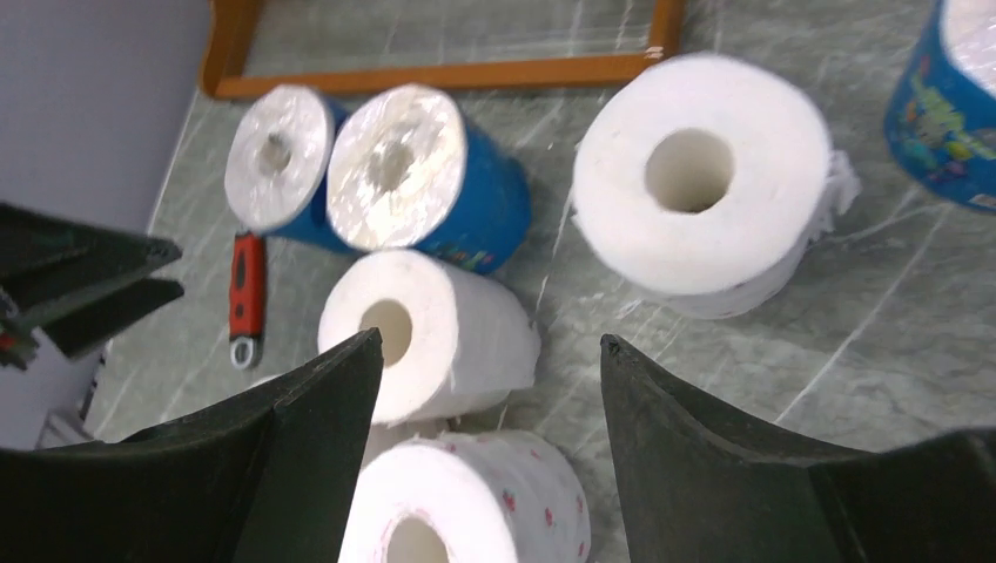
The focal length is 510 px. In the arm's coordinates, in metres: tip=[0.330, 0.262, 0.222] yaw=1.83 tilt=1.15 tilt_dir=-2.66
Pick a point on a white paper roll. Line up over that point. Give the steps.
White paper roll: at (465, 499)
Spot straight below the gripper: (644, 373)
Gap right in the picture: about -0.064 m
Gap up in the picture: about -0.064 m
Picture right, in the arm's axes = (cos(yaw), sin(yaw)) = (cos(1.83), sin(1.83)) = (-0.256, 0.967)
Picture up, in the arm's axes = (-sin(yaw), cos(yaw)) = (-0.967, -0.256)
Move = gap right * picture right + gap up * picture up = -0.064 * (-0.256, 0.967) + (-0.064) * (-0.967, -0.256) = (0.078, -0.046) m
Goal = tip + move = (0.330, 0.262) + (0.078, -0.046) = (0.408, 0.216) m
Distance to move = sqrt(0.078^2 + (-0.046)^2) = 0.091 m
Lined up already (within 0.02 m)? 0.091 >= 0.02, so no
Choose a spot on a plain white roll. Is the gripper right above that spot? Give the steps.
Plain white roll: at (458, 331)
Spot straight below the gripper: (644, 373)
Gap right in the picture: about -0.078 m
Gap up in the picture: about 0.020 m
Picture right, in the arm's axes = (cos(yaw), sin(yaw)) = (cos(1.83), sin(1.83)) = (-0.256, 0.967)
Picture up, in the arm's axes = (-sin(yaw), cos(yaw)) = (-0.967, -0.256)
Move = gap right * picture right + gap up * picture up = -0.078 * (-0.256, 0.967) + 0.020 * (-0.967, -0.256) = (0.001, -0.081) m
Goal = tip + move = (0.330, 0.262) + (0.001, -0.081) = (0.331, 0.181) m
Distance to move = sqrt(0.001^2 + (-0.081)^2) = 0.081 m
Lined up (within 0.02 m)? 0.081 >= 0.02, so no
